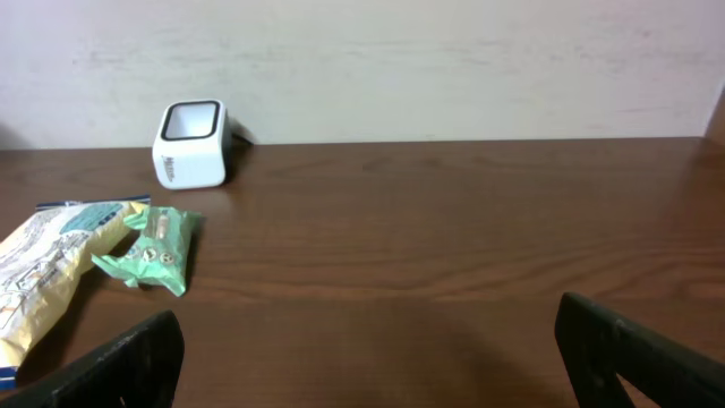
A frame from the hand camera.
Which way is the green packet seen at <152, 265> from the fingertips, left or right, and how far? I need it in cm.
left 18.5 centimetres

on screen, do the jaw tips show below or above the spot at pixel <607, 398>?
above

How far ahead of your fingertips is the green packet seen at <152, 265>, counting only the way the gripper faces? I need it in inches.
about 7.8 inches

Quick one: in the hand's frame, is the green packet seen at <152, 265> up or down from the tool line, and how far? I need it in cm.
down 11.5 centimetres

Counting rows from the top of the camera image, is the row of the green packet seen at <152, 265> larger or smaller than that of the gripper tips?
smaller

